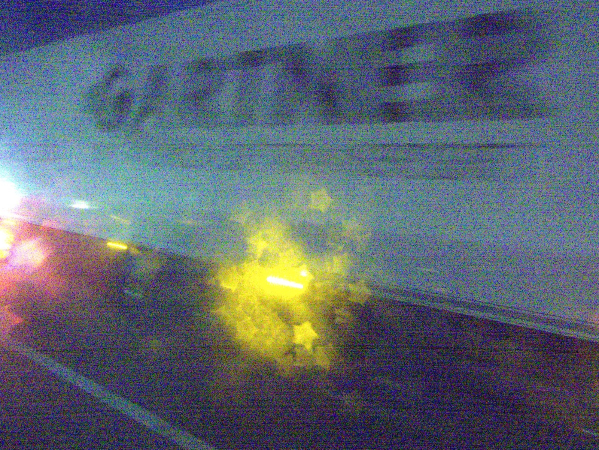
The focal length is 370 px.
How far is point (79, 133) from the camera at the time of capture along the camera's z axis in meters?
5.62

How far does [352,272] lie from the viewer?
3268mm

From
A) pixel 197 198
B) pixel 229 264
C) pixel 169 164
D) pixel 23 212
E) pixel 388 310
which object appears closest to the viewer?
pixel 229 264

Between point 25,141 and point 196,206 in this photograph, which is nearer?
point 196,206

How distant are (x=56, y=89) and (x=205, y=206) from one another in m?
3.90

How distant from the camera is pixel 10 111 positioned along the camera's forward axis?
6778 millimetres

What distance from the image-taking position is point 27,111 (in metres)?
6.46

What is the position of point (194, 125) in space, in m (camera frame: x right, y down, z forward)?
(-1.21, -1.10, 4.31)

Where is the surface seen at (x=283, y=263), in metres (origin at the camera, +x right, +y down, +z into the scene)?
(-0.15, 0.37, 3.61)

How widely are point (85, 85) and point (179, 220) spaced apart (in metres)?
2.95

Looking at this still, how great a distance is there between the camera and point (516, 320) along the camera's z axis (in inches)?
103

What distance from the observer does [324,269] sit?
11.1ft

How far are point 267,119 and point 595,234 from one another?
2932 mm

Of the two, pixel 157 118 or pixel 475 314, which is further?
pixel 157 118

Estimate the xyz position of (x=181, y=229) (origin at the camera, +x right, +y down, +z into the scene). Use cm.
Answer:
(-140, 6, 436)

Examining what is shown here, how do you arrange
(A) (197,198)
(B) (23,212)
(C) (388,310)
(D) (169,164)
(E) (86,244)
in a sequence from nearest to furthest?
(A) (197,198) → (D) (169,164) → (C) (388,310) → (E) (86,244) → (B) (23,212)

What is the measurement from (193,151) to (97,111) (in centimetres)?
209

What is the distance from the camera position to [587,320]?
8.02 ft

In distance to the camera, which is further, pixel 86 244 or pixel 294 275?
pixel 86 244

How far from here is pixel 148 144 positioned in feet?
15.7

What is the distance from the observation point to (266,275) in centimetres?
368

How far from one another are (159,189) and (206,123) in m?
1.02

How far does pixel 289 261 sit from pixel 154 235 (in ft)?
6.66
